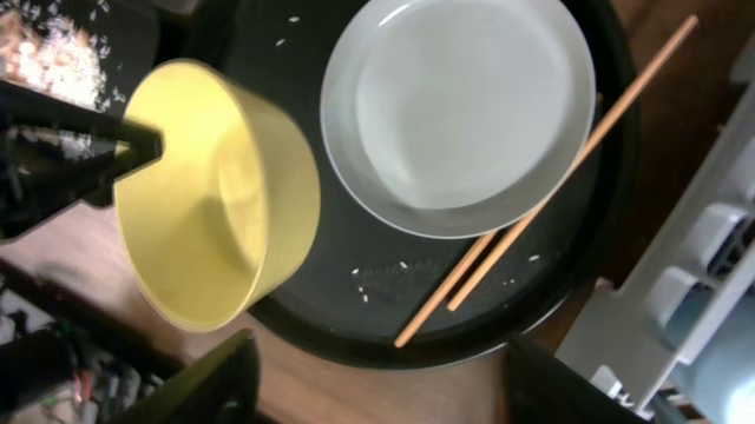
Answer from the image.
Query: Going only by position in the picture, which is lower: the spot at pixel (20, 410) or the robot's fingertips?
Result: The spot at pixel (20, 410).
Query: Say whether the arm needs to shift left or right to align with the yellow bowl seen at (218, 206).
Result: Left.
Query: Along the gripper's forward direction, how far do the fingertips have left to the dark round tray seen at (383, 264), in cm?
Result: 19.8 cm.
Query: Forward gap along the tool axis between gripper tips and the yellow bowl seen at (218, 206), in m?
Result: 0.133 m.
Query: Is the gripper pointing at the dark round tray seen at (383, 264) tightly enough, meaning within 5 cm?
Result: No.
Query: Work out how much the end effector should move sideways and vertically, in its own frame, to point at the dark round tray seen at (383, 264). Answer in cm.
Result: Right 0.7 cm, down 10.0 cm.
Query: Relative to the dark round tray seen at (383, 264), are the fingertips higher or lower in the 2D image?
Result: Lower.
